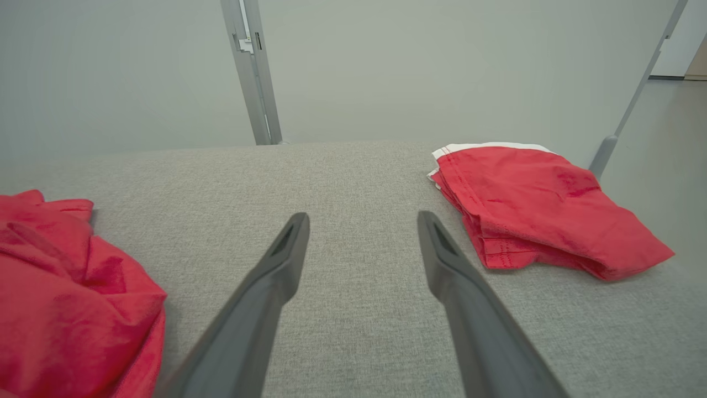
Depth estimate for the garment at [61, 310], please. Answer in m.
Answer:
Approx. 0.13 meters.
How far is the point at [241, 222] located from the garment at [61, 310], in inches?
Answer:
Approx. 6 inches.
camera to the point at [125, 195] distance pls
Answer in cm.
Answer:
Approx. 30 centimeters.
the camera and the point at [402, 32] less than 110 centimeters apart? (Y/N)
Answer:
Y.
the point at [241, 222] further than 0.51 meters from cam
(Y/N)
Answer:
N.
